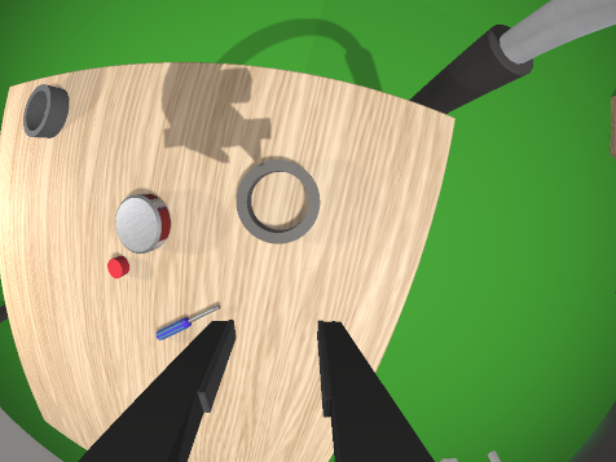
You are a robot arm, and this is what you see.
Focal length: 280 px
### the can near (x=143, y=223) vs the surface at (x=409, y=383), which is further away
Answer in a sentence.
The surface at (x=409, y=383) is further.

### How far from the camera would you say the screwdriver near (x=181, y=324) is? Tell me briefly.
About 38.2 cm.

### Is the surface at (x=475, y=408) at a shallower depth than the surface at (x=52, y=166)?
No.

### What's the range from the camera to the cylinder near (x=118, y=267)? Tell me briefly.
Maybe 36.5 cm.

